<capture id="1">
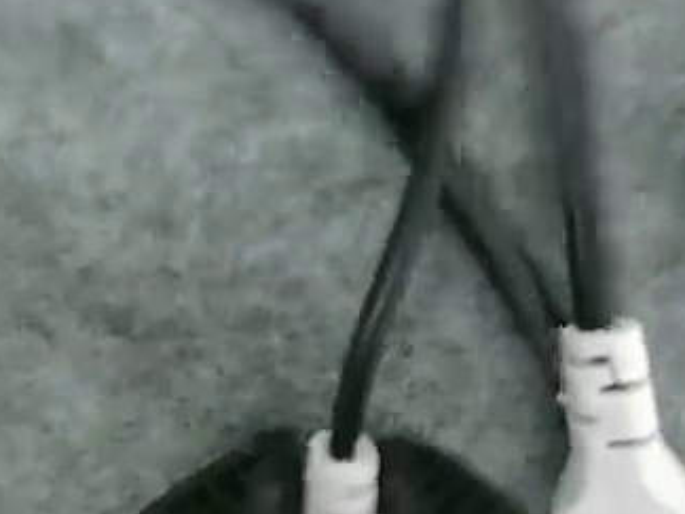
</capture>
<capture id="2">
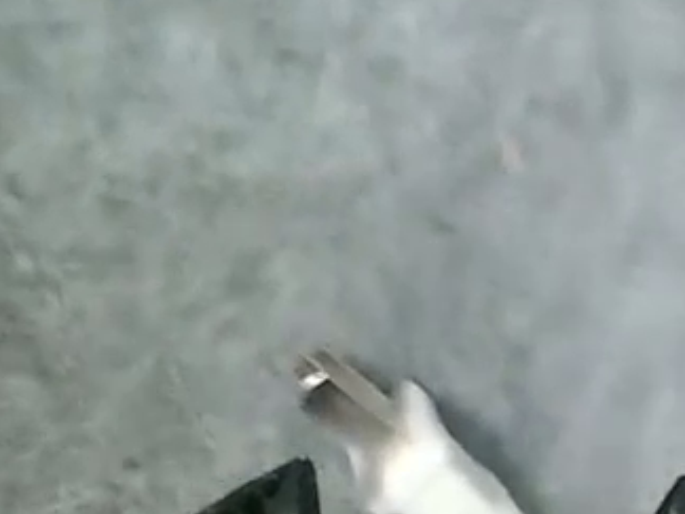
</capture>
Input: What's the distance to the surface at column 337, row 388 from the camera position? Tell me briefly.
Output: About 14.2 centimetres from the camera.
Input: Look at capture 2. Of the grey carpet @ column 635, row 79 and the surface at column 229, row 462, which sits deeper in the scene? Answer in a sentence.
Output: My answer is the surface at column 229, row 462.
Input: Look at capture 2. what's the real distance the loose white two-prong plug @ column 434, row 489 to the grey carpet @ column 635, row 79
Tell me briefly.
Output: Around 6.3 centimetres, point to point.
